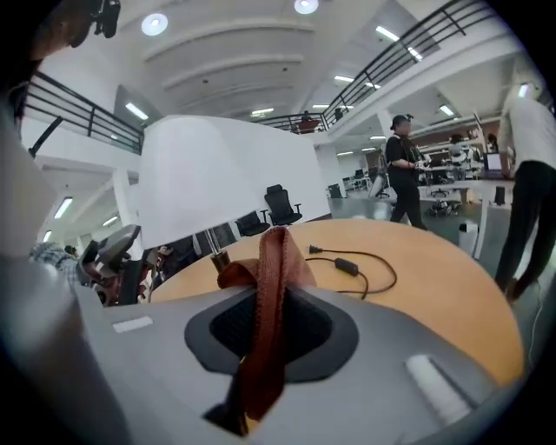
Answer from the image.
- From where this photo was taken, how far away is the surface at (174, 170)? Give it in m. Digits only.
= 0.117
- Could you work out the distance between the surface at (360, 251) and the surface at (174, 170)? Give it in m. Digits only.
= 0.401
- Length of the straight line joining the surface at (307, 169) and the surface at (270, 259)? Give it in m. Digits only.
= 2.911
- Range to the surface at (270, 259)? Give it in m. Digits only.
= 0.100
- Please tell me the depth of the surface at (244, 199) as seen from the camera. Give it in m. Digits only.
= 0.166
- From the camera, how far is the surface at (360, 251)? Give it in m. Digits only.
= 0.301
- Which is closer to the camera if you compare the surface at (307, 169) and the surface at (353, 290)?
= surface at (353, 290)
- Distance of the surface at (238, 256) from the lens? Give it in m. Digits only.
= 0.544
